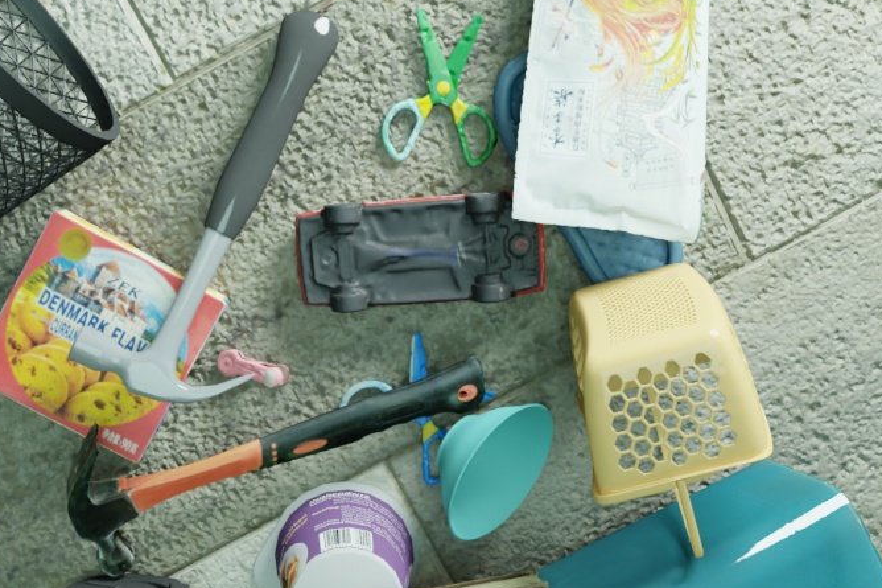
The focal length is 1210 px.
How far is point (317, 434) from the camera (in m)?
0.914
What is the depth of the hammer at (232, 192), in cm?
89.1
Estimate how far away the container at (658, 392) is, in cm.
88.2
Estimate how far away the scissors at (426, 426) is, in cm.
96.6
